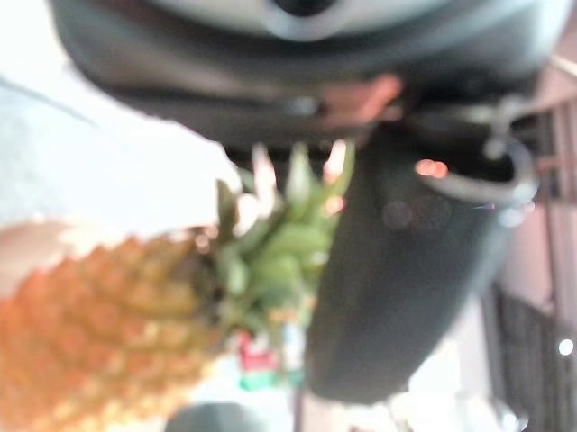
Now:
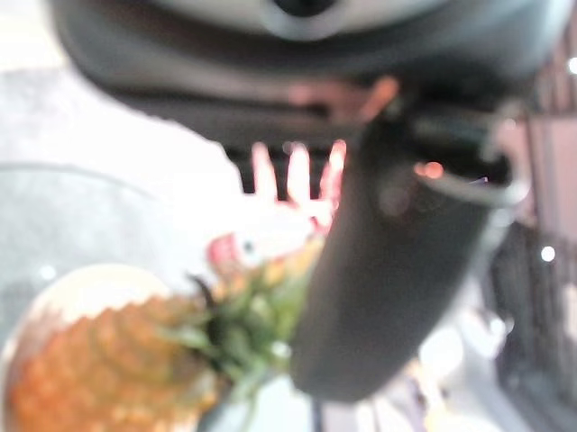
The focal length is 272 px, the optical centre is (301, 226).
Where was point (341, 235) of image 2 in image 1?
moved
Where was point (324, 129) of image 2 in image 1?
on the gripper
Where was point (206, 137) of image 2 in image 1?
on the gripper
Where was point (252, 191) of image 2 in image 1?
on the gripper
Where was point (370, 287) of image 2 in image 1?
on the gripper
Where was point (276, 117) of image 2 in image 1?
on the gripper
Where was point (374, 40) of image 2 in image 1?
on the gripper
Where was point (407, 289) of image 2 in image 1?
on the gripper
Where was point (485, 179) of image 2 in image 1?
on the gripper
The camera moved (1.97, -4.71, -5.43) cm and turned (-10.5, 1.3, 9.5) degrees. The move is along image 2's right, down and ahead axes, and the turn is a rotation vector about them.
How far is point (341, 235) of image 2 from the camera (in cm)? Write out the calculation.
Same point in image 1: it moved, so can't triangulate
Depth by eye ≈ 7.3 cm
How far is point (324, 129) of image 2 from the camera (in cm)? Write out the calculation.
Same point in image 1: it moves with the camera, so can't triangulate
Depth by eye ≈ 6.8 cm
